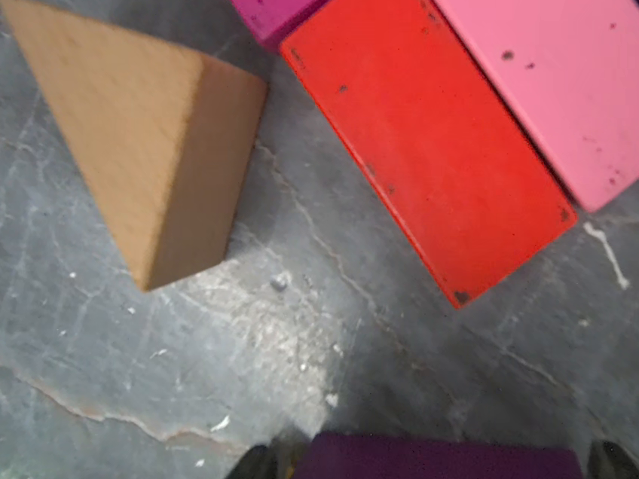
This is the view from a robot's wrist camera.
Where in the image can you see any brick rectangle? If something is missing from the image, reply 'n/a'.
<554, 29>
